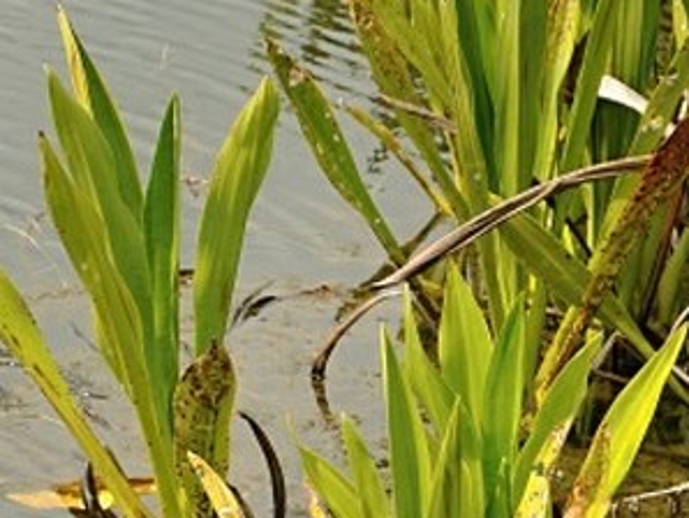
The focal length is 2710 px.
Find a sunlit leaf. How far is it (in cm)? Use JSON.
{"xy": [230, 211], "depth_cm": 232.0}
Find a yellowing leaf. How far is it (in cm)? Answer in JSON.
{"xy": [75, 496], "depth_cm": 250.7}
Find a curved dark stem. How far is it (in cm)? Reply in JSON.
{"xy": [523, 204], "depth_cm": 233.3}
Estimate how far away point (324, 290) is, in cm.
308.3
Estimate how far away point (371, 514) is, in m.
2.021
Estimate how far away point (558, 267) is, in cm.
244.6
